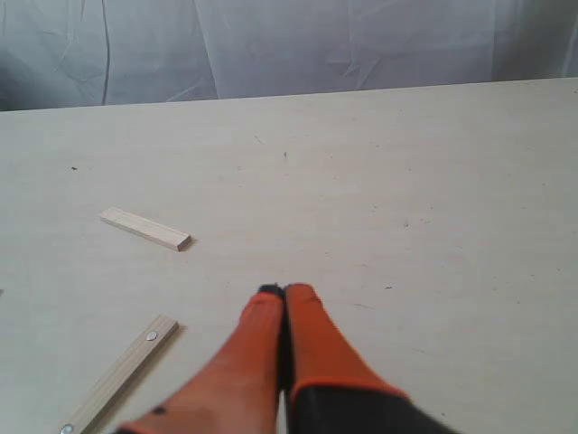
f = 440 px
Between point <399, 295> and point <259, 99>, the greater distance from the camera belongs to point <259, 99>.
Point <222, 146> has a depth from the camera of 22 in.
Of point <165, 353> and point <268, 330>, the one farther from the camera is point <165, 353>.
The range from the camera to point <350, 125> is 23 in.
